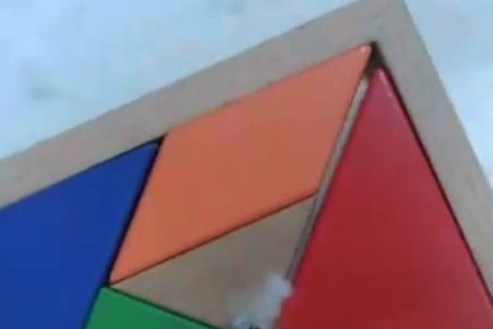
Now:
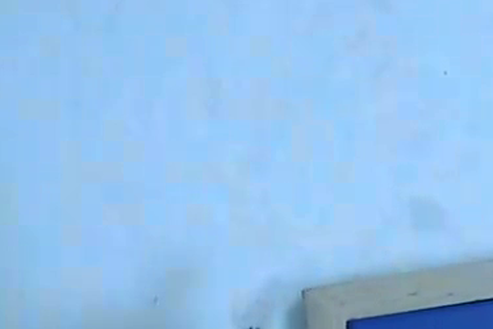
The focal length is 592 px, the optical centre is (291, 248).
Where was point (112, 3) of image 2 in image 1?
out of view
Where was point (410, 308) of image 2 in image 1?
[21, 196]
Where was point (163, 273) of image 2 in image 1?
out of view
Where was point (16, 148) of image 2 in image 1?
out of view
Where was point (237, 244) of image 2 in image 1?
out of view
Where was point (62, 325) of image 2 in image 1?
out of view
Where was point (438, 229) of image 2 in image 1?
[55, 96]
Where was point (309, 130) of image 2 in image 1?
out of view
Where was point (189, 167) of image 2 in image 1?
out of view
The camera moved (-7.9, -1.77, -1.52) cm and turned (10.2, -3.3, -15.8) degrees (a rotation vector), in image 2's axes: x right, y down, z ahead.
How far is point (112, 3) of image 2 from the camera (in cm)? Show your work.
Match in image 1: out of view, so can't triangulate
Depth by eye ≈ 18.3 cm
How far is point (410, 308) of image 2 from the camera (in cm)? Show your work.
Match in image 1: (21, 196)
Lens distortion: small
Corrected for the turn = (21, 196) rotated by (-10.2, 3.3, 15.8) degrees = (72, 236)
Disparity in x = 72 − 410 = -338 px
Pixels from centre = 72 − 291 = -219 px
Depth = (focal length × move right − pixels from centre × move ahead) / disparity = (592 × (-7.9) − (-219) × (-1.52)) / (-338) = (-4676.8 − 332.88) / (-338) = -5009.68 / (-338) = 14.8 cm
